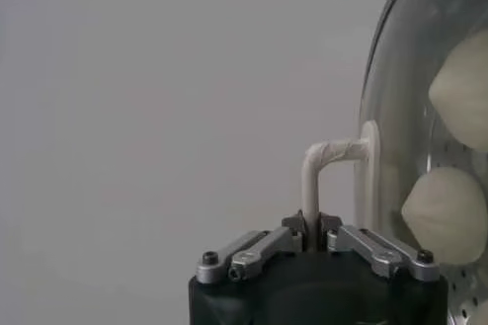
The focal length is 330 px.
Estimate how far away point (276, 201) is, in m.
0.528
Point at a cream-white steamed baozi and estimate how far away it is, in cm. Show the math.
Location: (444, 209)
Opposite edges: (417, 239), (483, 195)
Apparent size = √((483 - 417)² + (239 - 195)²) = 79 px
True size ≈ 6.3 cm
Depth = focal length × true size / apparent size = 330 × 6.3 / 79 = 26.3 cm
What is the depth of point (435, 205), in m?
0.252
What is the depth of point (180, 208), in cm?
51.3
